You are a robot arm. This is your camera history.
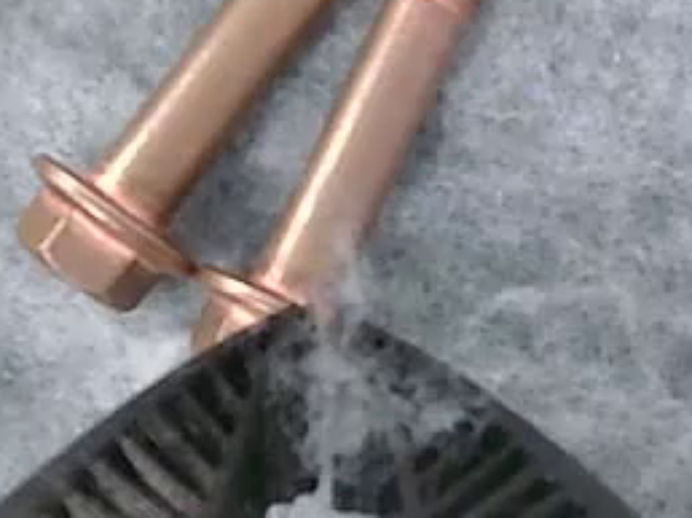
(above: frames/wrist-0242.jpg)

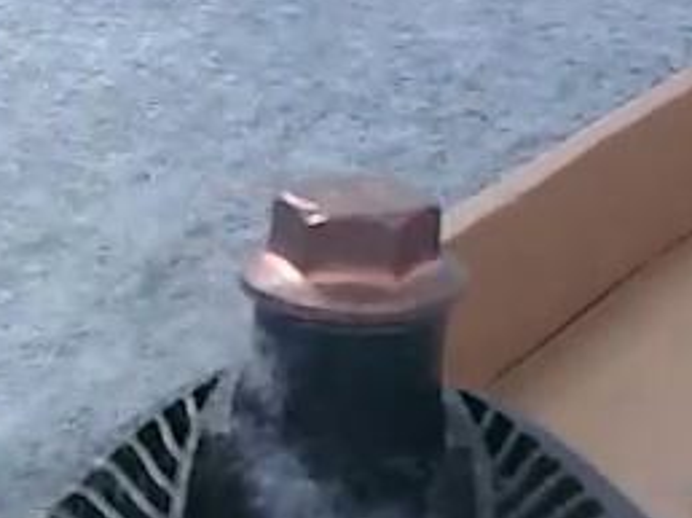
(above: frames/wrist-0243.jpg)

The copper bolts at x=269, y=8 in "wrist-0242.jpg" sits 13 cm from the camera.
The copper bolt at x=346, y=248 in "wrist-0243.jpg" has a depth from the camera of 10 cm.
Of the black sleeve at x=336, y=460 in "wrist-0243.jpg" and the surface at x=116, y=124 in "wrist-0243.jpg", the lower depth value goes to the black sleeve at x=336, y=460 in "wrist-0243.jpg".
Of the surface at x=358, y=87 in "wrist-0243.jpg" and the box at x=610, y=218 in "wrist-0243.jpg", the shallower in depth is the box at x=610, y=218 in "wrist-0243.jpg".
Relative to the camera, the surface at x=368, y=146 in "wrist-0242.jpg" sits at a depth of 13 cm.
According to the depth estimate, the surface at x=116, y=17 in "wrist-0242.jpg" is 14 cm from the camera.
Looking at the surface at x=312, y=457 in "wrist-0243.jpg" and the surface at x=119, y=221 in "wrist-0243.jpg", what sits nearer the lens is the surface at x=312, y=457 in "wrist-0243.jpg".
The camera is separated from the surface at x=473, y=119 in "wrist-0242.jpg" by 14 cm.
